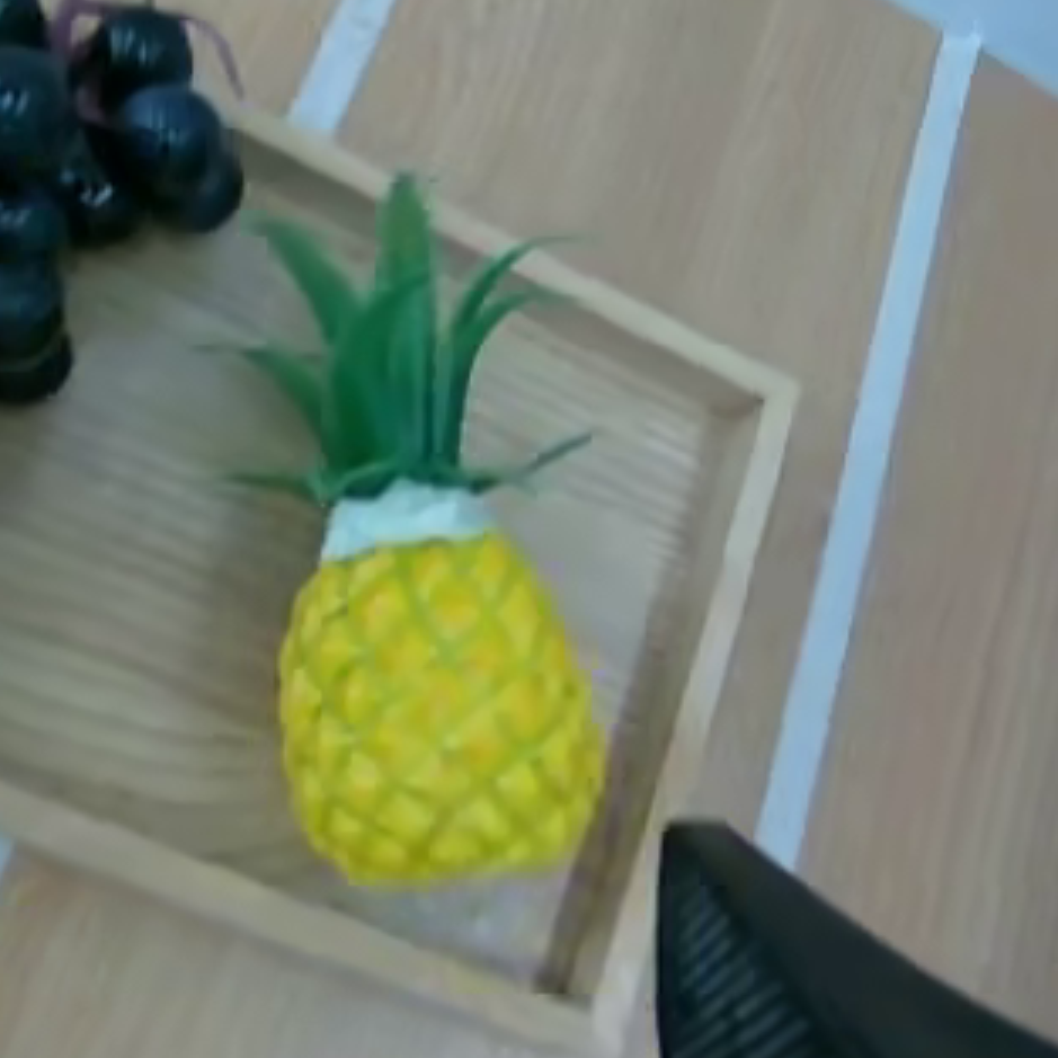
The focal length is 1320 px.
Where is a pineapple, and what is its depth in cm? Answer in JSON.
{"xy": [441, 741], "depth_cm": 22.2}
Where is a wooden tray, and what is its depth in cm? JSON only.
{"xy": [42, 660], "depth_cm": 25.9}
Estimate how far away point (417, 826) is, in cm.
22.2
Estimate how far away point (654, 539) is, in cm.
30.9
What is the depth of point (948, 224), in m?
0.37
